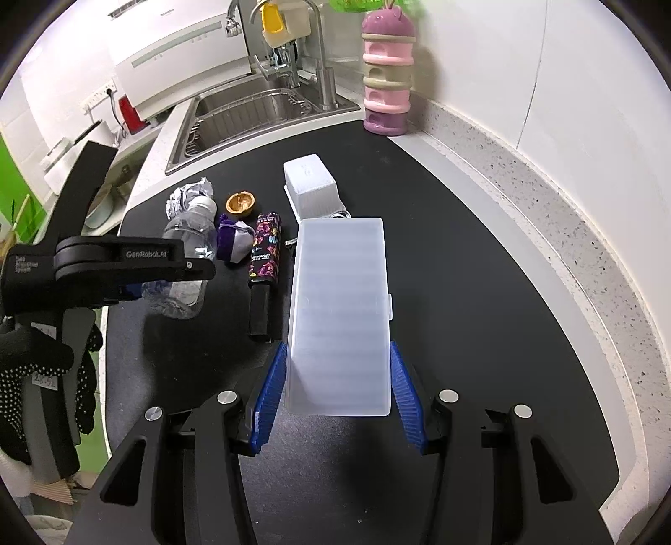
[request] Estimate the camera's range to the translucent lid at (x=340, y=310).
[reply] Looks like 11.9 centimeters.
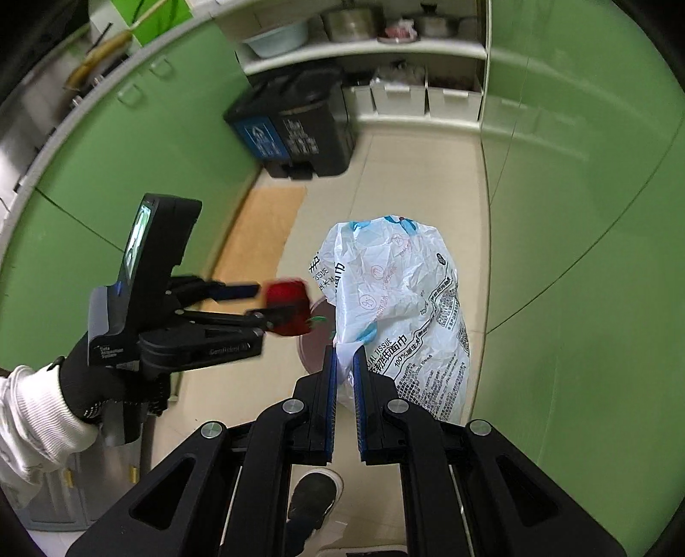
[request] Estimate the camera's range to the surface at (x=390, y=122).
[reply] Looks like 91.8 centimeters.
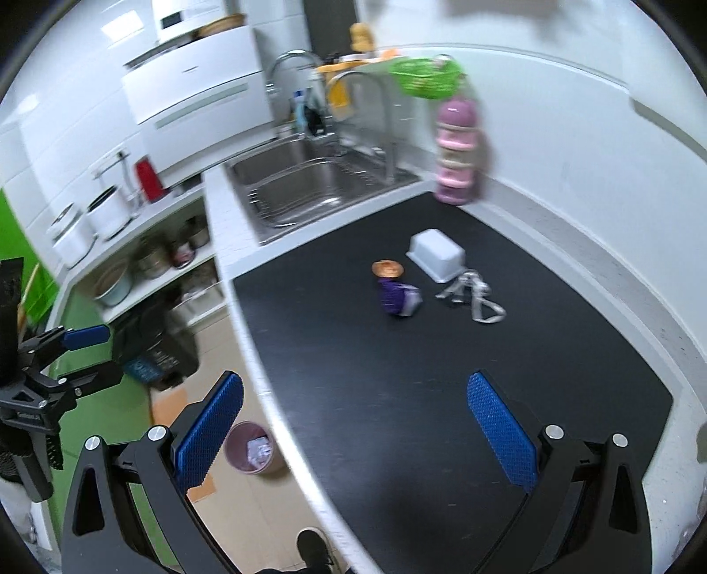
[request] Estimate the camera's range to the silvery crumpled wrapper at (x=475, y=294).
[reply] Looks like 34.7 centimeters.
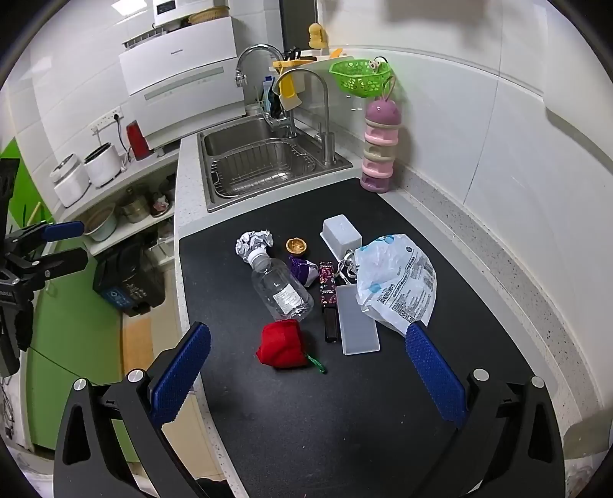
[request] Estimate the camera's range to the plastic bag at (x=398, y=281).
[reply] Looks like 30.0 centimeters.
